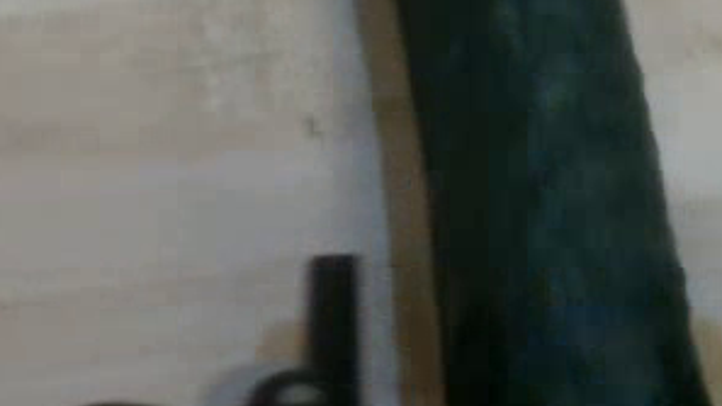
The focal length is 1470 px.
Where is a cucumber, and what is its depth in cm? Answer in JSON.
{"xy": [577, 402], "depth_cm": 17.5}
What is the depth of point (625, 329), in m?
0.180
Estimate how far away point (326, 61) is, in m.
0.242
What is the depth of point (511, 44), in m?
0.198
